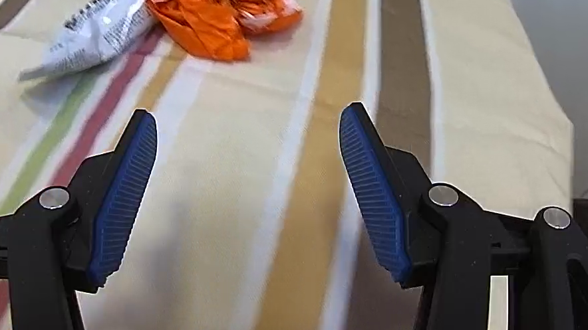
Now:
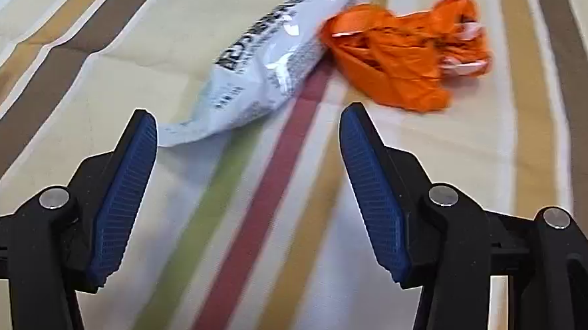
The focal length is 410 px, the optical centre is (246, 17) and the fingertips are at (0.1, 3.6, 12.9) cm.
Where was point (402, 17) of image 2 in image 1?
out of view
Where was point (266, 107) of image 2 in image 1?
[94, 56]
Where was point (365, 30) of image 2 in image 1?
out of view
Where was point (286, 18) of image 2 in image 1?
out of view
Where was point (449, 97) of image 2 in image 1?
[251, 47]
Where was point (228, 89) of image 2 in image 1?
[63, 40]
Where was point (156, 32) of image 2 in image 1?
[41, 14]
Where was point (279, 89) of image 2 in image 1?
[110, 45]
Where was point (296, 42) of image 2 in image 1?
[128, 10]
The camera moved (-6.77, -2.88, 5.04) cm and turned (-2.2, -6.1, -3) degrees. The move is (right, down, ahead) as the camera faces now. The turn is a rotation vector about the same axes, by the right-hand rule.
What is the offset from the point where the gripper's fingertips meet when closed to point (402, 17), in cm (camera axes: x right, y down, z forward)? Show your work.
In image 1: out of view, so can't triangulate
Depth: about 17.9 cm
Right of the camera: about 7.2 cm
Down from the camera: about 0.0 cm
From the fingertips = (right, down, depth) - fingertips = (7.2, 0.0, 17.9) - (0.1, 3.6, 12.9) = (7.1, -3.6, 5.0) cm
If I closed now, would that point be between the fingertips? no
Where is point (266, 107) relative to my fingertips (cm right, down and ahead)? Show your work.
In image 1: (94, 56)
Lens distortion: too large to triangulate
Depth: about 17.3 cm
Right of the camera = (x - centre x) * depth / focal length = (266 - 246) * 17.3 / 410 = 0.8 cm
Down from the camera = (y - centre y) * depth / focal length = (107 - 17) * 17.3 / 410 = 3.8 cm
From the fingertips = (right, down, depth) - fingertips = (0.8, 3.8, 17.3) - (0.1, 3.6, 12.9) = (0.7, 0.2, 4.4) cm
If I closed now, would that point be between the fingertips? no
